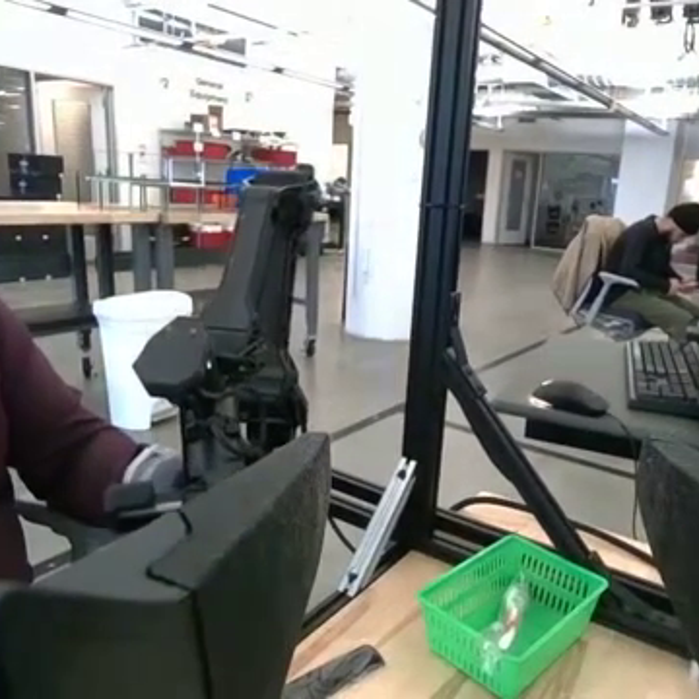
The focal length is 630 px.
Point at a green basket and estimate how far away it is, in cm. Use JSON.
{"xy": [461, 599], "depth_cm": 58.8}
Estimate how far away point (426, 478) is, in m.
0.69
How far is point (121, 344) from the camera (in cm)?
267.1
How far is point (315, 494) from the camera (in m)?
0.10
